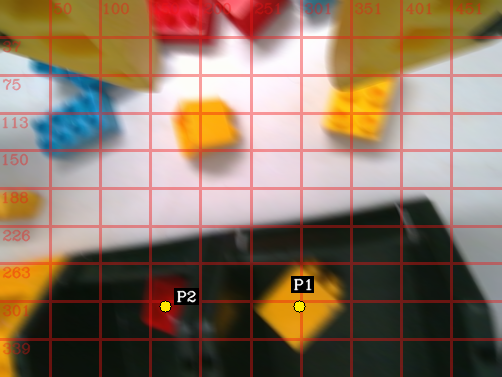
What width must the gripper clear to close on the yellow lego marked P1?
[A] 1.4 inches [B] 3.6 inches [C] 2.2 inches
[A] 1.4 inches
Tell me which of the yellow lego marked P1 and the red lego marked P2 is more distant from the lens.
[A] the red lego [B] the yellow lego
[A] the red lego
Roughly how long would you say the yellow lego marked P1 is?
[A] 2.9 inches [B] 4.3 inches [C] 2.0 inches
[C] 2.0 inches
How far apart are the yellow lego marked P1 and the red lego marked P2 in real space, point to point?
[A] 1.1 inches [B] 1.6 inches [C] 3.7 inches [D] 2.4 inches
[C] 3.7 inches
